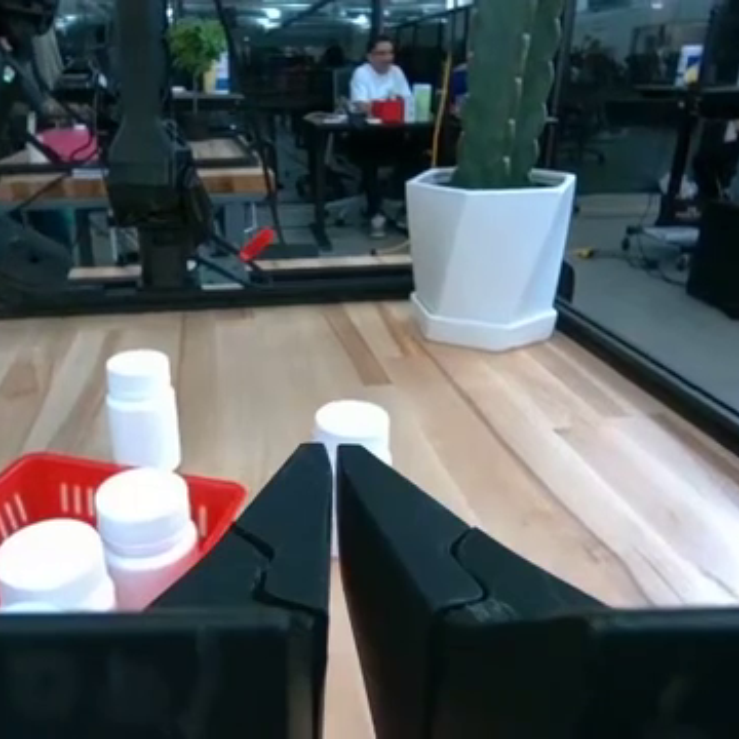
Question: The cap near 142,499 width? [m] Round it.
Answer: To grasp the cap near 142,499, the gripper must open about 0.03 m.

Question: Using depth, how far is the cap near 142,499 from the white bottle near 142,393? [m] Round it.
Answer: The cap near 142,499 and the white bottle near 142,393 are 0.13 m apart.

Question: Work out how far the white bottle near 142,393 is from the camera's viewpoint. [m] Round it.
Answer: Relative to the camera, the white bottle near 142,393 sits at a depth of 0.38 m.

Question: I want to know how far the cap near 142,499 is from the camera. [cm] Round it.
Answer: The depth of the cap near 142,499 is 26 cm.

